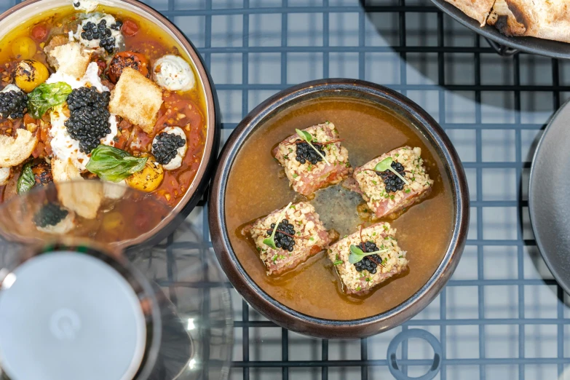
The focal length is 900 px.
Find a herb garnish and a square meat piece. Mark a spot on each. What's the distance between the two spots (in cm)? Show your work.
Herb garnish: pixel (113, 163), depth ≈ 68.3 cm
Square meat piece: pixel (301, 240), depth ≈ 69.0 cm
Offset across the image ≈ 15.4 cm
Depth offset = 69.0 − 68.3 = 0.7 cm
Straight-line distance = √(offset across the image² + depth offset²) = √(15.4² + 0.7²) = 15.4 cm
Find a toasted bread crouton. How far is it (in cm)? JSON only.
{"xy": [136, 99], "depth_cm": 69.6}
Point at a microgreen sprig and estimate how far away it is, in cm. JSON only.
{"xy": [272, 236], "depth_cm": 67.7}
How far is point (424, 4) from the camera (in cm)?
78.3
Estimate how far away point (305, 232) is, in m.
0.688
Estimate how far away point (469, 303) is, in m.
0.772
